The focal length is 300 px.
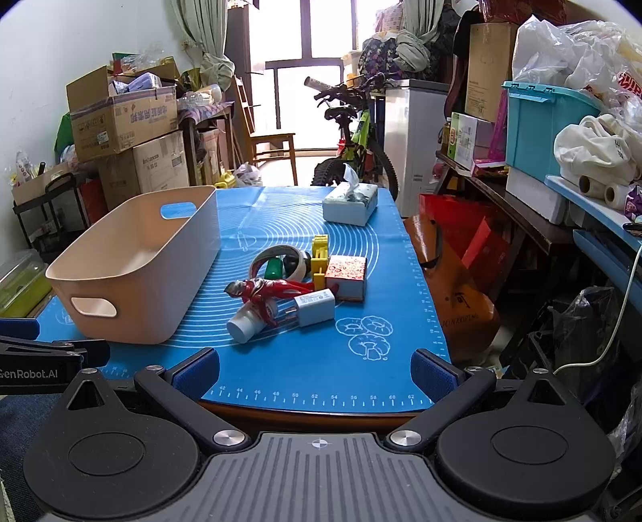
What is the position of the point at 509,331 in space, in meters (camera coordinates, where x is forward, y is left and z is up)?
(0.849, -0.628, -0.163)

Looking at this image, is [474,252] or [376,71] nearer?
[474,252]

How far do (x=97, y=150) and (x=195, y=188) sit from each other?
78.5cm

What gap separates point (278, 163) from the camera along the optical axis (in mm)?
2673

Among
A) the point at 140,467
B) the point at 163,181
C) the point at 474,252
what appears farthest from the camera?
the point at 163,181

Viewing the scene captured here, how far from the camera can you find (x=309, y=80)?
130.0cm

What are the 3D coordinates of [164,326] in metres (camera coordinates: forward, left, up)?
(0.321, 0.185, -0.052)

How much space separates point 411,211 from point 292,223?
1.24m

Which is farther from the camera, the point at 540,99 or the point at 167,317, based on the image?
the point at 540,99

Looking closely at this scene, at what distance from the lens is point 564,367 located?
1.333ft

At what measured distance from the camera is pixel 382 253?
1.637 feet

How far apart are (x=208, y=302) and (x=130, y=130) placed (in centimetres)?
95.2

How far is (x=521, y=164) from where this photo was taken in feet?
2.19

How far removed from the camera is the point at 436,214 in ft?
3.67

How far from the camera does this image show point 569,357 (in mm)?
453

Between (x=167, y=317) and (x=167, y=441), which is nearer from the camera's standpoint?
(x=167, y=441)

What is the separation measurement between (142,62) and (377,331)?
2.05 m

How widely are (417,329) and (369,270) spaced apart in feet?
0.46

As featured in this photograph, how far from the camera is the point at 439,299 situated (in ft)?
2.45

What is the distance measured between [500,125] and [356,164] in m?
0.57

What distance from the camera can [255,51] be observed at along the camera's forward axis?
6.816 ft

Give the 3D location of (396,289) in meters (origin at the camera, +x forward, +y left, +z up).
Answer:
(0.419, -0.108, -0.010)

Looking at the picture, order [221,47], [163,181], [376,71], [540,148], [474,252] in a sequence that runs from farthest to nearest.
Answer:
[376,71] → [221,47] → [163,181] → [474,252] → [540,148]
